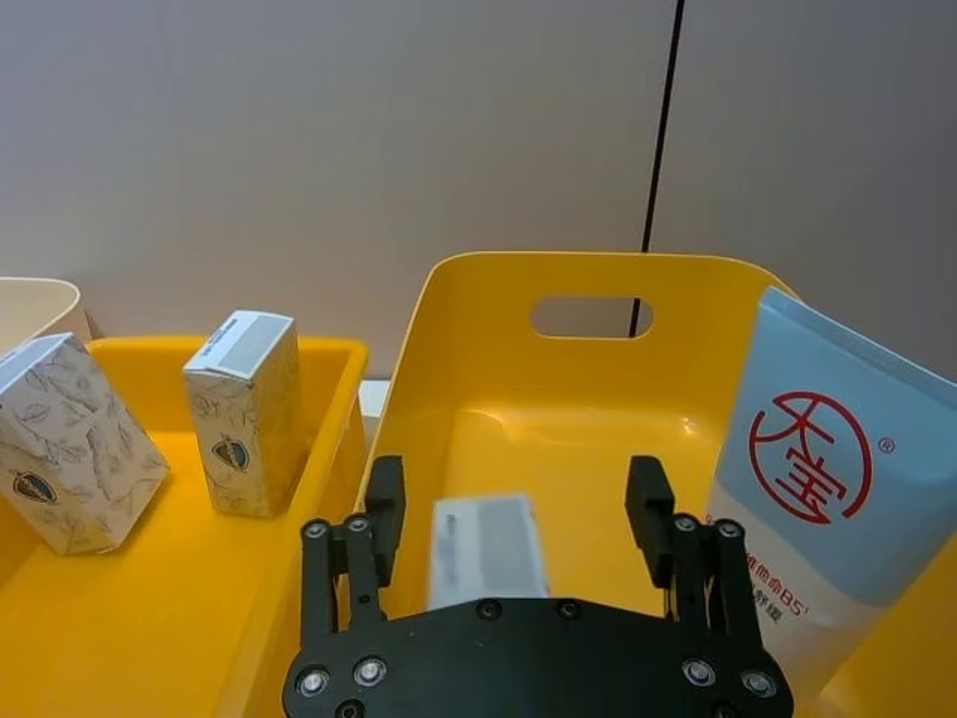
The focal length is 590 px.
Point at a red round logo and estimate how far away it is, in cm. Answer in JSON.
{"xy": [809, 448], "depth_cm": 16.9}
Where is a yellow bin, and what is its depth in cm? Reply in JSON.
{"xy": [500, 407], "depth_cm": 41.6}
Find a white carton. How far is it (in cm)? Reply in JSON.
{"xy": [81, 467], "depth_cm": 28.7}
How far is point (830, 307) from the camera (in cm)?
40.9
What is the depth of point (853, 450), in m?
0.157
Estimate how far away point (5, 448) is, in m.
0.264
